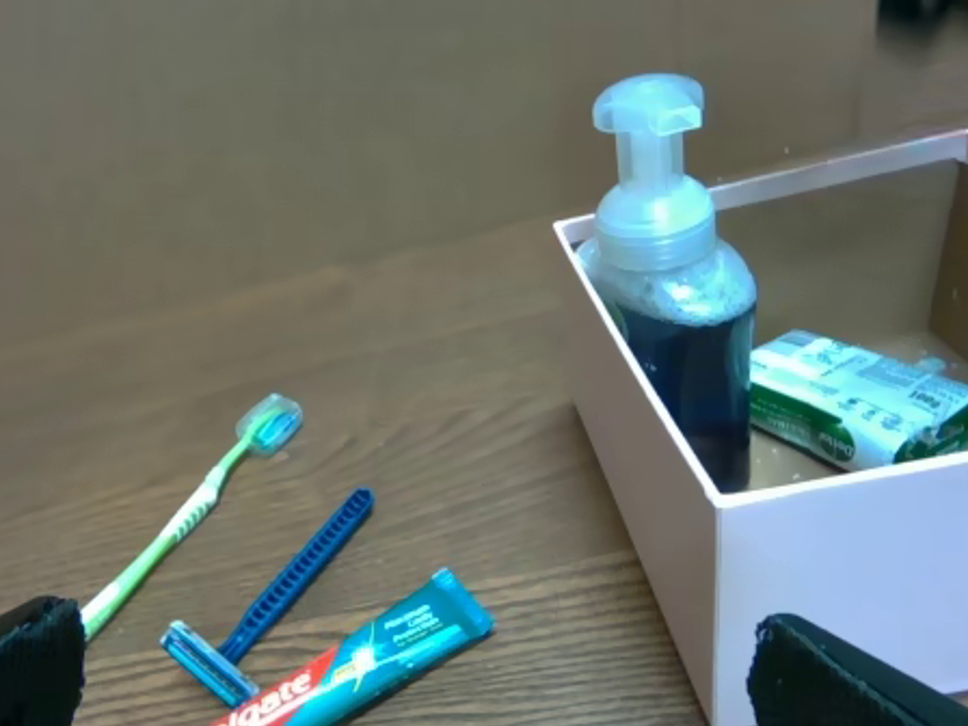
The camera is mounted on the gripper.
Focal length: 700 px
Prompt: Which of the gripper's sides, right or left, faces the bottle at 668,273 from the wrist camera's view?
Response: Right.

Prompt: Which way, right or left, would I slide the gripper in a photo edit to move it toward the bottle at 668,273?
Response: Right.

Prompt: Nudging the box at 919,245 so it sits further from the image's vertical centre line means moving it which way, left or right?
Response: Right.

